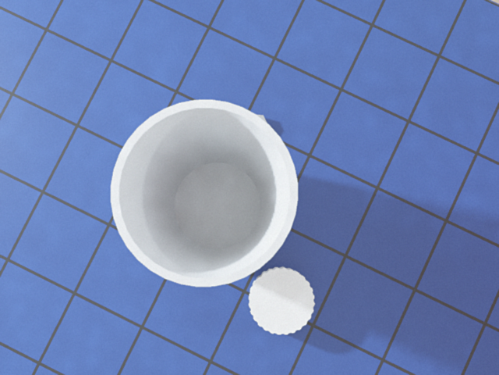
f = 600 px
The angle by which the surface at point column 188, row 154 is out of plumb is 8 deg.
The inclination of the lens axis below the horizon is 84 deg.
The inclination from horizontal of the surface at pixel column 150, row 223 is 82 deg.
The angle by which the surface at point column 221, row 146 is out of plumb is 8 deg.
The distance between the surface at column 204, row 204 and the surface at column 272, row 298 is 5.9 cm.
